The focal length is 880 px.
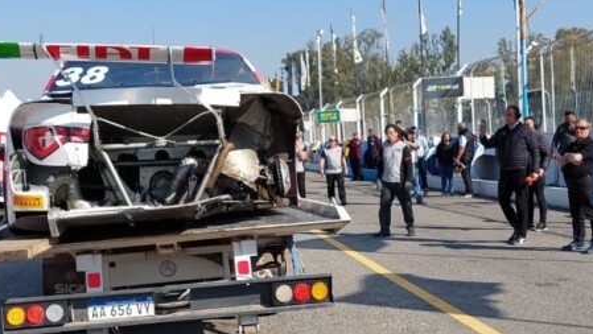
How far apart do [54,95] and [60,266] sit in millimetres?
1527

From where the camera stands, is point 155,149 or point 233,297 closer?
point 233,297

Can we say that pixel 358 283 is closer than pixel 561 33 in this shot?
Yes

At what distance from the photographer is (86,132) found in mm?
5946

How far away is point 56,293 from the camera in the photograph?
5624 millimetres

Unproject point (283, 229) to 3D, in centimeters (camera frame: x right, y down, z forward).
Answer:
(-8, 38, 537)

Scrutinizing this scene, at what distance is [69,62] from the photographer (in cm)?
687

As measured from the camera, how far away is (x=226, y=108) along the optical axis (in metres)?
6.21

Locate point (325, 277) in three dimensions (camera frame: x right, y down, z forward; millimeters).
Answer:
(172, 666, 5288)

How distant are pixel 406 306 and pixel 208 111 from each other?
8.98 ft

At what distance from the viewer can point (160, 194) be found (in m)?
6.31

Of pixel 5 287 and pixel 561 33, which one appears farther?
pixel 561 33

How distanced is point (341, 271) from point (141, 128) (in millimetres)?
4214

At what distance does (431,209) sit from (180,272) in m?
13.6

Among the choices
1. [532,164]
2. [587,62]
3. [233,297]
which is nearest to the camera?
[233,297]

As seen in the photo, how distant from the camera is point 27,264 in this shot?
12.0m

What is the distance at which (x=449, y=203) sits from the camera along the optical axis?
20.2m

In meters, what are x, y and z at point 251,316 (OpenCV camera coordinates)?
(-0.27, 0.89, 5.23)

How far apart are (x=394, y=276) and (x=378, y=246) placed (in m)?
2.74

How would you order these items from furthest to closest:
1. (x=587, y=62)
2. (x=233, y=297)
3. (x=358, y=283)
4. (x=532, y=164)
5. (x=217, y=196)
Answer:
(x=587, y=62) > (x=532, y=164) > (x=358, y=283) > (x=217, y=196) > (x=233, y=297)

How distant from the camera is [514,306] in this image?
755cm

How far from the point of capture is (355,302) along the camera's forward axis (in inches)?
314

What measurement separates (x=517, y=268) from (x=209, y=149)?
461 cm
